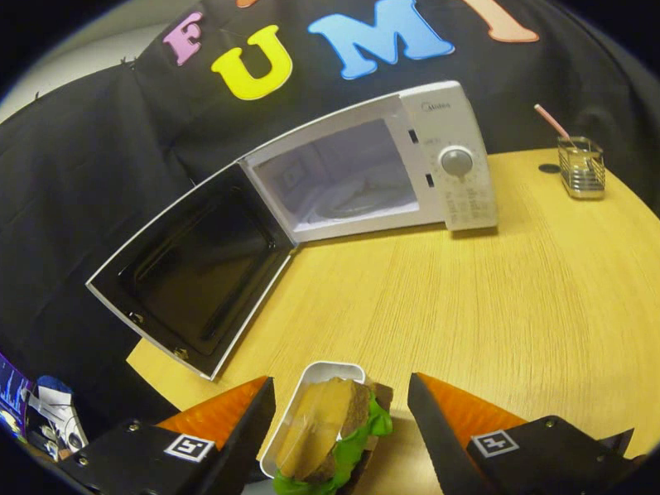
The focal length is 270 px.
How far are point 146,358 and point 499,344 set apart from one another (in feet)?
2.43

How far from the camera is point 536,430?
50mm

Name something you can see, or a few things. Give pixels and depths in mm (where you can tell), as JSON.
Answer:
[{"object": "white box microwave", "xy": [458, 189], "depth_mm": 317}, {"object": "small white tray", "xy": [281, 435]}]

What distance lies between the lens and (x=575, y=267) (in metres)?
0.22

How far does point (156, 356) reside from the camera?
0.51m

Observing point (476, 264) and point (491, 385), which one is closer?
point (491, 385)

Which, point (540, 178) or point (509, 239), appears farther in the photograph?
point (540, 178)

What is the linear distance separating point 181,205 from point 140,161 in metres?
0.91

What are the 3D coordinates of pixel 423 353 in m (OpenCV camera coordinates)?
(0.097, 0.124, 0.248)

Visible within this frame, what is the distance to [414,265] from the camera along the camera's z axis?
37.5 cm

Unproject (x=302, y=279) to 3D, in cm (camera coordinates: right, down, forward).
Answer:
(-5.0, 6.5, 48.5)

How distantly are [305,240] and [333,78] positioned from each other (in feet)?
1.85

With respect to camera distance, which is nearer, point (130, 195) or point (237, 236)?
point (237, 236)

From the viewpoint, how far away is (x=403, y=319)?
0.30 meters

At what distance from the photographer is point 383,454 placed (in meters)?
0.17

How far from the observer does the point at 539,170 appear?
0.43 meters

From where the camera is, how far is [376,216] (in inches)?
17.74

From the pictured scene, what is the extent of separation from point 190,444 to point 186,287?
0.32 metres
